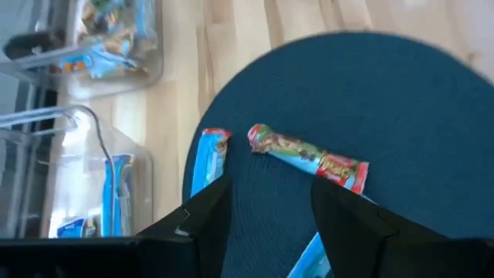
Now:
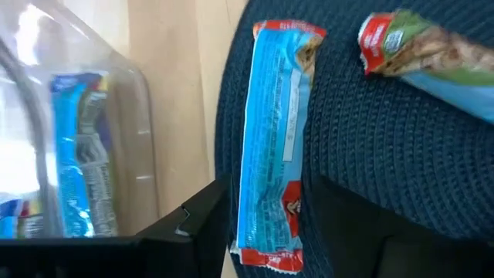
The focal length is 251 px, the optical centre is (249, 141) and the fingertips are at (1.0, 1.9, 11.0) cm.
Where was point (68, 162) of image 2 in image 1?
[112, 196]
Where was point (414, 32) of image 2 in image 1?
[263, 134]
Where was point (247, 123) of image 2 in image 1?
[194, 175]
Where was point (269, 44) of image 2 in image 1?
[205, 140]
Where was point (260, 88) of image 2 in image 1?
[200, 160]
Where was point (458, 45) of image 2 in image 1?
[279, 140]
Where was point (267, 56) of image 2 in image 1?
[204, 146]
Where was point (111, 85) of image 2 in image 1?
[135, 161]
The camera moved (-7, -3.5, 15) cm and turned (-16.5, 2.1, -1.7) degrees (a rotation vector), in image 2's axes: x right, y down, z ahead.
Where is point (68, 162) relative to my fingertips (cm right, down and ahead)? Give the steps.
Same point in image 1: (112, 196)
Lens distortion: small
With the camera's turn undone = (112, 196) rotated by (16.5, -2.1, 1.7) degrees = (102, 119)
Parallax in y = 119 − 162 = -43 px
Pixels from centre = 119 − 141 = -22 px
Depth = (focal length × move down − pixels from centre × move ahead) / parallax = (251 × (-3.5) − (-22) × 15) / (-43) = (-878.5 − (-330)) / (-43) = -548.5 / (-43) = 12.8 cm
Right of the camera = (x − centre x) × depth / focal length = (68 − 249) × 12.8 / 251 = -9.2 cm
Down from the camera = (y − centre y) × depth / focal length = (162 − 141) × 12.8 / 251 = 1.1 cm
From the fingertips = (right, down, depth) − fingertips = (-9.2, 1.1, 12.8) − (1.0, 1.9, 11.0) = (-10.2, -0.8, 1.8) cm
Would the fingertips close on that exact spot? no
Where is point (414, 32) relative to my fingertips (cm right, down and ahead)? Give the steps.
Same point in image 1: (263, 134)
Lens distortion: small
With the camera's turn undone = (263, 134) rotated by (16.5, -2.1, 1.7) degrees = (256, 59)
Parallax in x = 256 − 414 = -158 px
Pixels from centre = 256 − 249 = 7 px
Depth = (focal length × move right − pixels from centre × move ahead) / parallax = (251 × (-7) − 7 × 15) / (-158) = (-1757 − 105) / (-158) = -1862 / (-158) = 11.8 cm
Right of the camera ≈ 7.9 cm
Down from the camera ≈ -5.2 cm
From the fingertips = (right, down, depth) − fingertips = (7.9, -5.2, 11.8) − (1.0, 1.9, 11.0) = (6.9, -7.1, 0.8) cm
Would the fingertips close on that exact spot? no
